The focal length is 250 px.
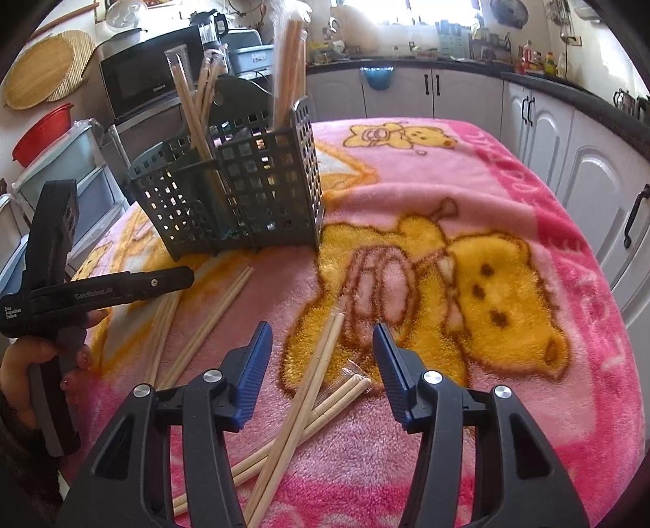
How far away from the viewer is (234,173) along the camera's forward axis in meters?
0.173

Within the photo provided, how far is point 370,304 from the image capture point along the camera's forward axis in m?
0.169

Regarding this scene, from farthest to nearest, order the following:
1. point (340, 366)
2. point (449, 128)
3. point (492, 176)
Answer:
point (449, 128) → point (492, 176) → point (340, 366)

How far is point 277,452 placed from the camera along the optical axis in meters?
0.106

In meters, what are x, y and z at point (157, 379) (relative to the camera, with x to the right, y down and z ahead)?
(-0.128, 0.087, 0.147)

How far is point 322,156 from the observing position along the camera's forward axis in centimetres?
37.0

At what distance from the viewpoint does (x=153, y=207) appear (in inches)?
8.11

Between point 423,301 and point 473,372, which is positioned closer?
point 473,372

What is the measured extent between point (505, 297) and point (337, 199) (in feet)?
0.621

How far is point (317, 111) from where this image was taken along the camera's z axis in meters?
1.386

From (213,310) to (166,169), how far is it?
0.127 metres

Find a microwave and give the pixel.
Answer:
(150, 81)

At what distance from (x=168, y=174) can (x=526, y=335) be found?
11.95 inches

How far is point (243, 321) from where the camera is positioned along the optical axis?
0.575 feet

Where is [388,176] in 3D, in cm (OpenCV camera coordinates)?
(8.2, -11.4, 29.1)

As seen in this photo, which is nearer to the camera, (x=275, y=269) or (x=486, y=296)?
(x=486, y=296)

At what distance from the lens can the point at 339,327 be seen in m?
0.153

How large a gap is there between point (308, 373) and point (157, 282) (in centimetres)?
12.4
